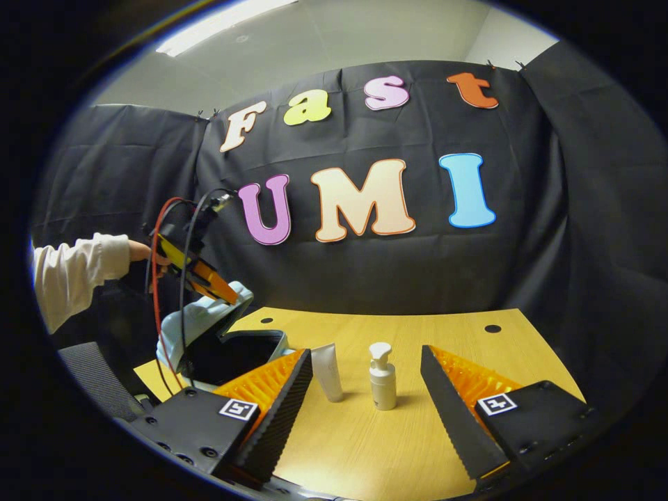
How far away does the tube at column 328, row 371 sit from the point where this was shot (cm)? 36.4cm or so.
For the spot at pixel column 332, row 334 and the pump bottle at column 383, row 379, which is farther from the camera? My answer is the spot at pixel column 332, row 334.
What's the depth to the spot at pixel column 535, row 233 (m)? About 0.550m from the camera.
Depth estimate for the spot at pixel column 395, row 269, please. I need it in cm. Roughly 77.1cm from the viewpoint.
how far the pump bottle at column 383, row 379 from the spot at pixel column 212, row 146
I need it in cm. Close to 156.0cm.
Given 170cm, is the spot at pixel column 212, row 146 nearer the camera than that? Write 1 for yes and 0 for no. 1
